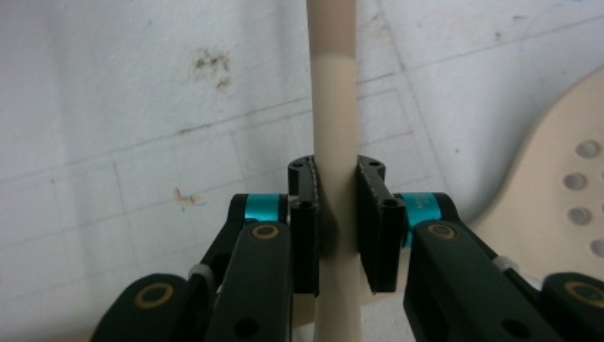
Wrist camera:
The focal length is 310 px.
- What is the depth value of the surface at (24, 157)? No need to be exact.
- 12 centimeters.
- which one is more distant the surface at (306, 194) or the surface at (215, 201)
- The surface at (215, 201).
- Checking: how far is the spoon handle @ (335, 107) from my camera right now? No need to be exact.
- 9 centimeters.
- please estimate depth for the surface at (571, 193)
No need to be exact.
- 12 centimeters.
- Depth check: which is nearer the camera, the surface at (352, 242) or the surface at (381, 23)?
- The surface at (352, 242).
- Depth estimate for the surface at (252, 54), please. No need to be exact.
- 13 centimeters.
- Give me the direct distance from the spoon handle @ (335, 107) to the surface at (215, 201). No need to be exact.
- 6 centimeters.
